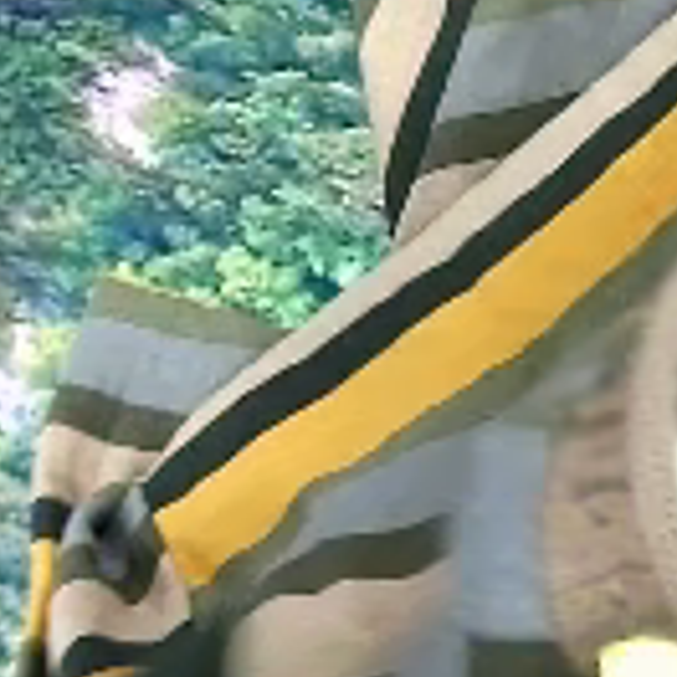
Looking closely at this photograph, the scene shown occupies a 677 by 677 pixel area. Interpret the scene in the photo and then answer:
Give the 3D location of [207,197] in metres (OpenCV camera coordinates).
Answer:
(-0.042, -0.045, 0.401)

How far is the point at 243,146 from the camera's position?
404 millimetres

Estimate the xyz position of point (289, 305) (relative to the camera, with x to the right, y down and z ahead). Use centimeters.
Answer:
(-1.5, -1.0, 38.6)

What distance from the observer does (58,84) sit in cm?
41.4

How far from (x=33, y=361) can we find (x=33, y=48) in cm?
10.6

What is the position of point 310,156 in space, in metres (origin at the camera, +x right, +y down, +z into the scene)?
(-0.009, -0.058, 0.398)

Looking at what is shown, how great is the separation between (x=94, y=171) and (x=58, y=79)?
0.114 feet

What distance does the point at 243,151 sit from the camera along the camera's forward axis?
403 mm

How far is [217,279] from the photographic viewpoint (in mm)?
392

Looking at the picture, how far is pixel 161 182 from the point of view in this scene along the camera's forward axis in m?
0.40

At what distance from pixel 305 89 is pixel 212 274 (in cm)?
6.7

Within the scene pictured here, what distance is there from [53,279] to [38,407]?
42 mm

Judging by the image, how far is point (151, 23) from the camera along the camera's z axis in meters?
0.41

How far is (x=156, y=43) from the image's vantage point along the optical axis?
413 mm

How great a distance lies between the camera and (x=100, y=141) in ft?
1.34

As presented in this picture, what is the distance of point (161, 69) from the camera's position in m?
0.41

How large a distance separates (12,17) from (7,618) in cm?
19.8
